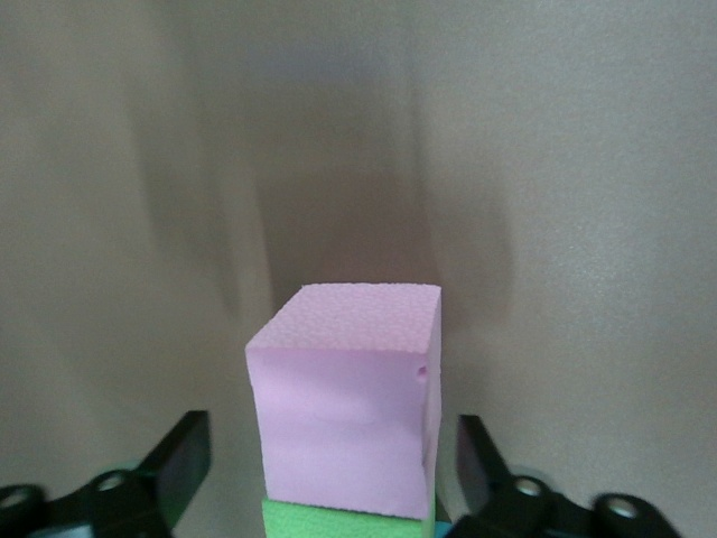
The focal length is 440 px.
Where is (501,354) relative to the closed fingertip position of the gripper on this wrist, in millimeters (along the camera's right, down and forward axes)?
(68, -29, 16)

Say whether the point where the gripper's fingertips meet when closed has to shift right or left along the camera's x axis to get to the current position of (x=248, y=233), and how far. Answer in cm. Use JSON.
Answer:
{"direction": "left", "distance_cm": 4.0}

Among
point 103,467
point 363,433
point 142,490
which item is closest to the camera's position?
point 142,490

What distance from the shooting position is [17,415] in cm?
26.5

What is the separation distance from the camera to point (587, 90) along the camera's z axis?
0.15 m

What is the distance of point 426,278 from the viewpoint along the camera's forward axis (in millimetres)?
179

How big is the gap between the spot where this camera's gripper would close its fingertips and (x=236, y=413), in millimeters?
81

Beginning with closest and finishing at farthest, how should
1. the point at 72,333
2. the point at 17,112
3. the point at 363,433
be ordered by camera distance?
the point at 363,433 → the point at 17,112 → the point at 72,333

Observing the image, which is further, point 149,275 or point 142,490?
point 149,275

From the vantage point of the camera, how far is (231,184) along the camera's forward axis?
0.617 feet

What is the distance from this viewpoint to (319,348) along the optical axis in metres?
0.13

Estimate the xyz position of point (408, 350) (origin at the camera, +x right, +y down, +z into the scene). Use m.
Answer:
(0.014, 0.022, 0.128)

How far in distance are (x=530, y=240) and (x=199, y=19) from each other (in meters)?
0.16

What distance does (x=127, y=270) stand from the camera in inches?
8.47

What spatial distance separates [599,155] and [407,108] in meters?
0.07

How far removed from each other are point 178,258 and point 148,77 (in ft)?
0.26

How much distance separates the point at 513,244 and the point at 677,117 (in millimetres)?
66

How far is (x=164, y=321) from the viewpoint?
0.22m

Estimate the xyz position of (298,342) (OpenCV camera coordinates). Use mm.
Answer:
(-20, 22, 139)

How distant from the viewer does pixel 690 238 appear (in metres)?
0.15

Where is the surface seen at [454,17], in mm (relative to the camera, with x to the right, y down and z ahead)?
(32, -89, 150)

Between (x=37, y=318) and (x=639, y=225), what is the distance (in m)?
0.30

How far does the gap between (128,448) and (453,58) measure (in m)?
0.26

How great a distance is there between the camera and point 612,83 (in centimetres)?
14.4

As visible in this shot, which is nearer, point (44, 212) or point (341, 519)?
point (341, 519)

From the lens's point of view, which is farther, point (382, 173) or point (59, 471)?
point (59, 471)

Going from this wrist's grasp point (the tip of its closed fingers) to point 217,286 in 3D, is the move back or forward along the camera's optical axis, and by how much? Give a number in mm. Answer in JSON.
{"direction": "forward", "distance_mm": 40}
